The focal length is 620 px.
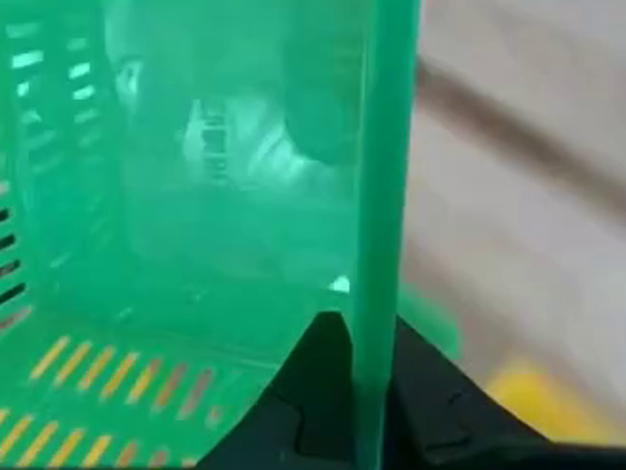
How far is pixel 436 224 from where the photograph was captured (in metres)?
0.48

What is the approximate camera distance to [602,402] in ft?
1.26

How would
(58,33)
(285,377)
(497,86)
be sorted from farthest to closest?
(497,86) → (58,33) → (285,377)

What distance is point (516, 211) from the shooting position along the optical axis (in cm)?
45.3

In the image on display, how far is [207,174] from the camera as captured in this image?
18.4cm

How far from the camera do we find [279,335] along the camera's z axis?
186 mm

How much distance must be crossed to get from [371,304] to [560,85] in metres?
0.40

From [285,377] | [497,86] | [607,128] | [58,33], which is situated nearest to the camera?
[285,377]

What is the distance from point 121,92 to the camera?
185 mm

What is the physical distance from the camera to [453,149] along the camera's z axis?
49.3 cm

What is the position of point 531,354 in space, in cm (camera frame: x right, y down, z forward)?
(14.5, 7.9, 41.2)

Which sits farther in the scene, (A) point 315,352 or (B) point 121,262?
(B) point 121,262

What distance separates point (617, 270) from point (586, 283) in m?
0.02

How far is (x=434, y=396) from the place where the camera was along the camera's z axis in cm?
7.1

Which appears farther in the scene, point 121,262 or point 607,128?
point 607,128

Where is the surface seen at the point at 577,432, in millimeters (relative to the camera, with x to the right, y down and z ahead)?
(144, 108, 339)

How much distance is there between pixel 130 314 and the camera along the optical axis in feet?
0.65

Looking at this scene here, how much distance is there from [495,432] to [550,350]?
376 mm

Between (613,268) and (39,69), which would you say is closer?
(39,69)

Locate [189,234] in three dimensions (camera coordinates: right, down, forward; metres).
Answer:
(-0.039, 0.000, 0.191)

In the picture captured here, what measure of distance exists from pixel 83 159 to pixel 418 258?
32.3 centimetres

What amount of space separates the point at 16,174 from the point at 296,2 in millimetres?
103

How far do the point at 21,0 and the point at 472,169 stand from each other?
1.219 ft
